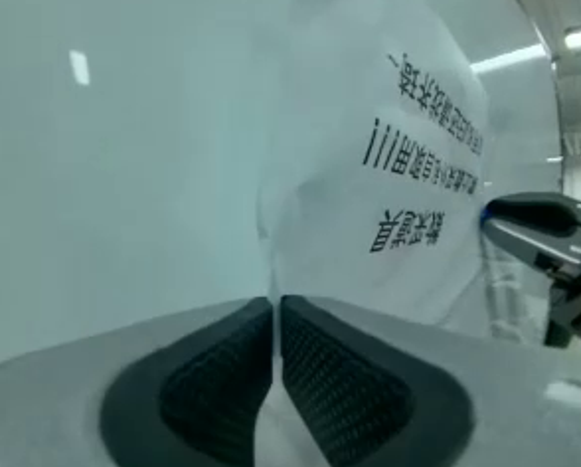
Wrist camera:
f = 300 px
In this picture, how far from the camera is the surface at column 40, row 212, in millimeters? 92mm
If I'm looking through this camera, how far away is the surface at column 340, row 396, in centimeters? 9.0cm
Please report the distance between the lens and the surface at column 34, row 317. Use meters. 0.096m
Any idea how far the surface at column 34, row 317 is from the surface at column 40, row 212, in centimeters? 4.2cm
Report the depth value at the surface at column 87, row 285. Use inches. 4.2in
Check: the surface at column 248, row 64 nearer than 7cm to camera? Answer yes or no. no
